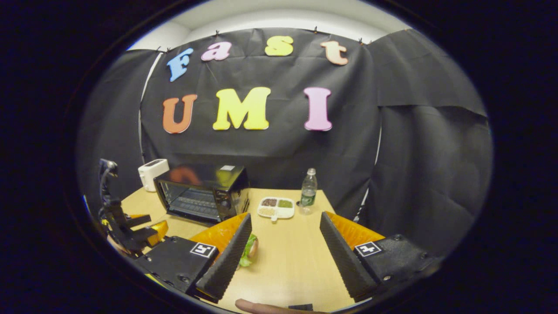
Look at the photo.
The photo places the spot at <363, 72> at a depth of 72.0 cm.
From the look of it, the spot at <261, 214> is 56.9 cm from the camera.
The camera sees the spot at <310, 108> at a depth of 79.6 cm.
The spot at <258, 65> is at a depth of 72.7 cm.
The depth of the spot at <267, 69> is 73.9 cm.
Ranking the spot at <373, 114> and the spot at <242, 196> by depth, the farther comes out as the spot at <373, 114>.
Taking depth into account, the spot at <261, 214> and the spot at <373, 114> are 98.9 cm apart.
